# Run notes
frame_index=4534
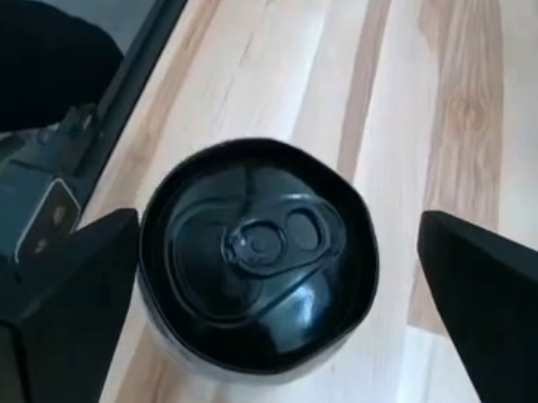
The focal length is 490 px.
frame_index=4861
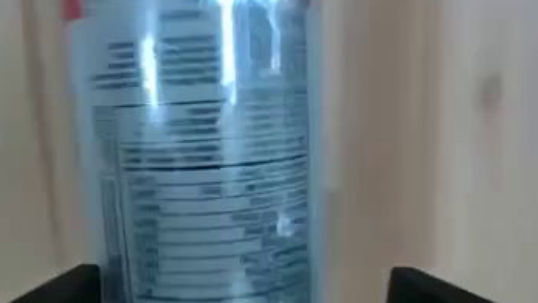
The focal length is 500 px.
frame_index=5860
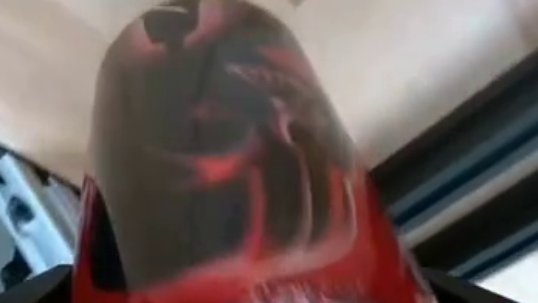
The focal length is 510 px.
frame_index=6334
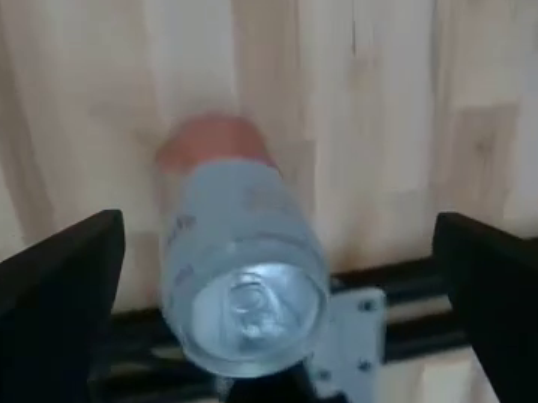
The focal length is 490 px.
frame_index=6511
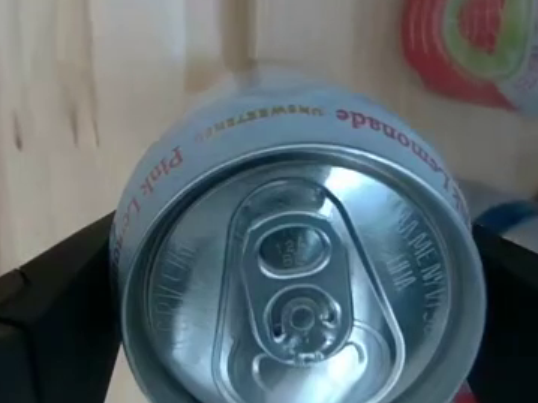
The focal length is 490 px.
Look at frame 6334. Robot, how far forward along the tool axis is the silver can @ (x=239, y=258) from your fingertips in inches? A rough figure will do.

2

